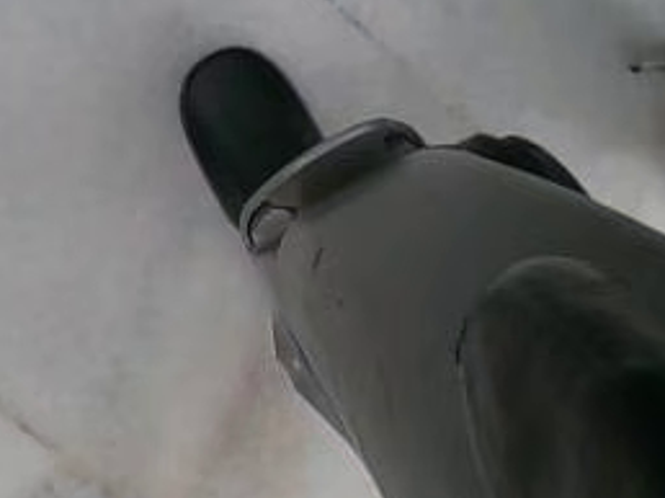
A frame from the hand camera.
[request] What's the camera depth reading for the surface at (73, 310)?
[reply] about 23.7 inches
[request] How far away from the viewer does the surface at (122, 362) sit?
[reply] about 24.1 inches
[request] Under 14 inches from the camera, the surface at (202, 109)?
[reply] no
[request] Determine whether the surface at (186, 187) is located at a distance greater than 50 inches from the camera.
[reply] no
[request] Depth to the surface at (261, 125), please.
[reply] about 22.2 inches
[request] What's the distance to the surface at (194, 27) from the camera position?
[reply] about 23.0 inches
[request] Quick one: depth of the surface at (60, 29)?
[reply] about 22.4 inches
